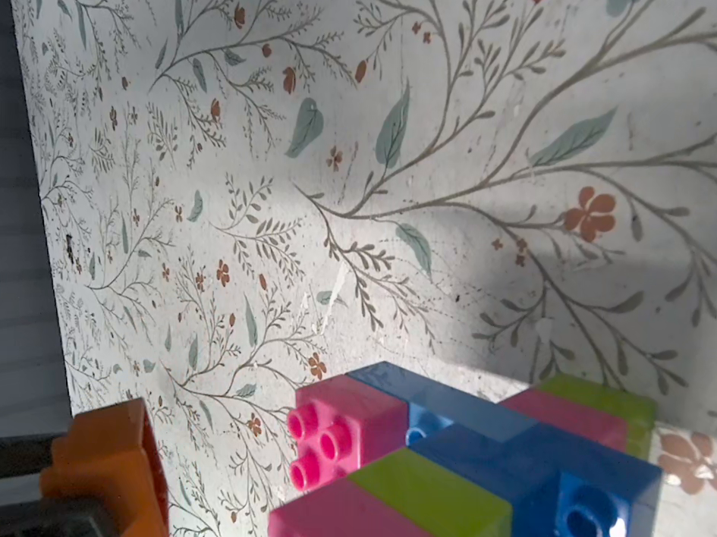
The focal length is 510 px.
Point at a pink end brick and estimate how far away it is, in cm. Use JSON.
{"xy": [344, 423], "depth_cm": 14.4}
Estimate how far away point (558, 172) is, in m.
0.17
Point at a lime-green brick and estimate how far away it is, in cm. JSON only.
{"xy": [465, 515], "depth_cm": 10.1}
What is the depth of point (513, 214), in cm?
18.0
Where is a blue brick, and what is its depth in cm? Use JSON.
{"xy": [440, 407], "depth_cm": 14.5}
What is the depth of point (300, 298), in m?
0.28
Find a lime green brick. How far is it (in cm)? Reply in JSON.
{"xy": [612, 401], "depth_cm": 15.5}
